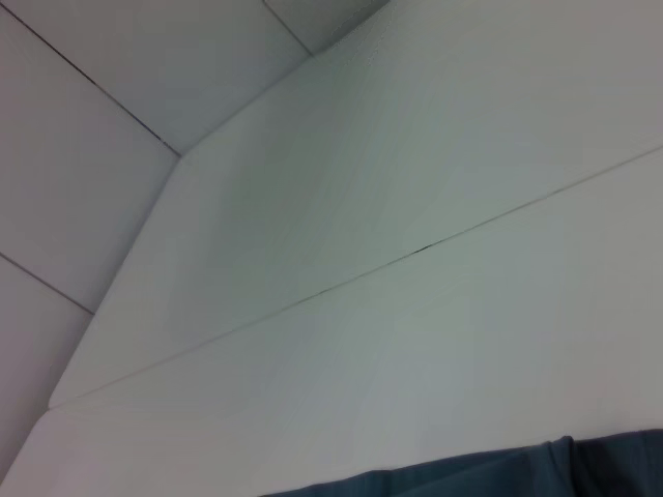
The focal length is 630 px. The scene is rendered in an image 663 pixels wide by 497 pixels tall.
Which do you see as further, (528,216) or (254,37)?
(254,37)

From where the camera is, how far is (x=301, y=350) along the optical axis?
0.549 m

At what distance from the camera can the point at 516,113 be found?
54.9 centimetres

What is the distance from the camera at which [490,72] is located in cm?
62.5

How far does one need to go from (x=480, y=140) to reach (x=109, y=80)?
88.4 centimetres

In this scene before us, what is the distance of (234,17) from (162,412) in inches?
27.84

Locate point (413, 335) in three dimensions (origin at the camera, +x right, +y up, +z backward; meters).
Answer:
(0.056, -0.061, -0.458)

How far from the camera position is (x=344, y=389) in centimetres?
47.5

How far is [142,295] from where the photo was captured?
0.946 m

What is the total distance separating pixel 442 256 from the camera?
1.616 ft

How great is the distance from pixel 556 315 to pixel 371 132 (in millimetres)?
411

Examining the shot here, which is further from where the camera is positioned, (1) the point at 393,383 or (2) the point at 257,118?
(2) the point at 257,118

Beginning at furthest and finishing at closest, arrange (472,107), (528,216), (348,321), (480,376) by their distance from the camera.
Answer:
(472,107)
(348,321)
(528,216)
(480,376)

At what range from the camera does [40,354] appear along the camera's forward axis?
101.0cm

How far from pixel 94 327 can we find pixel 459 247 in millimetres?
726

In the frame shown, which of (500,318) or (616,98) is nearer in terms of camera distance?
(500,318)

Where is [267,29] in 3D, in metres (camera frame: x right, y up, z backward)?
(-0.120, 0.384, -1.088)

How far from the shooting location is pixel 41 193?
3.563ft

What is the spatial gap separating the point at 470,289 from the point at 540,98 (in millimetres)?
197

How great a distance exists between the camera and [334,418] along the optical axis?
0.462 m

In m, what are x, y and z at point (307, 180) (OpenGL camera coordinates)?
(-0.038, 0.089, -0.780)

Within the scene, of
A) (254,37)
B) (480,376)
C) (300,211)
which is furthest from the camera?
(254,37)

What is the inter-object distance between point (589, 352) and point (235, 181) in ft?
2.341
